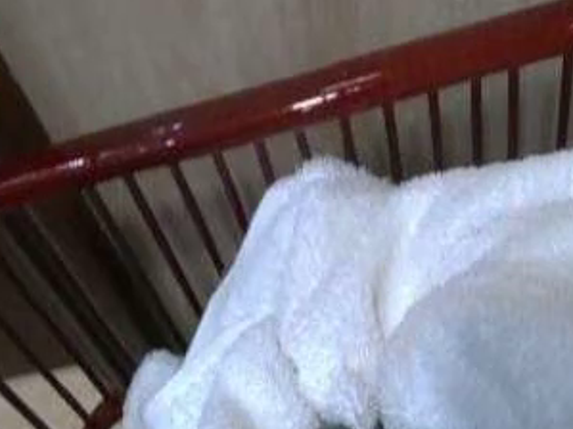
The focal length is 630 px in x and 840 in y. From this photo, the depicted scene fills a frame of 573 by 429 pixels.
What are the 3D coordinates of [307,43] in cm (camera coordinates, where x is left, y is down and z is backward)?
(-1.3, -7.2, -34.9)

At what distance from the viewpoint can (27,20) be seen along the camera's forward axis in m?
0.348

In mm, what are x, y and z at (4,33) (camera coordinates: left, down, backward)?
(154, -75, -356)

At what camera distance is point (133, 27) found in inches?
13.67

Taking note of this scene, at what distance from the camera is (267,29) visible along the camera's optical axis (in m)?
0.345

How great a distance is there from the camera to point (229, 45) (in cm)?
35.2

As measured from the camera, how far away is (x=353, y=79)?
255 mm

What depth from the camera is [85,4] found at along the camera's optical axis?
340 millimetres

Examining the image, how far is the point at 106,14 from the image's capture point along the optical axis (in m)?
0.342

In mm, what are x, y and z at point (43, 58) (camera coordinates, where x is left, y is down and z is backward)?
(136, -66, -363)

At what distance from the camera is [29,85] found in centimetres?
37.6

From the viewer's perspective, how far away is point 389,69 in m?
0.253
